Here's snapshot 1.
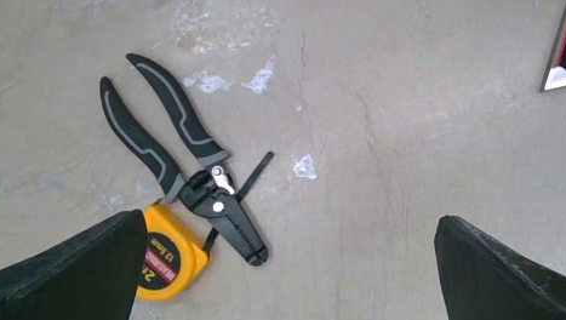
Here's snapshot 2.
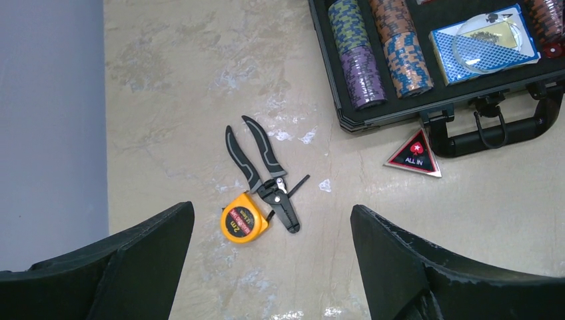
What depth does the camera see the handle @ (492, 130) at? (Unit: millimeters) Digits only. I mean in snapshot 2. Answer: 330
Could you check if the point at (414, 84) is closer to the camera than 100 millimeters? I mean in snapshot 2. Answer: no
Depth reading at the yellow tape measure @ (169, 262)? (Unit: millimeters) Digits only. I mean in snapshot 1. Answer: 366
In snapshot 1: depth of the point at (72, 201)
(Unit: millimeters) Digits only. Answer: 403
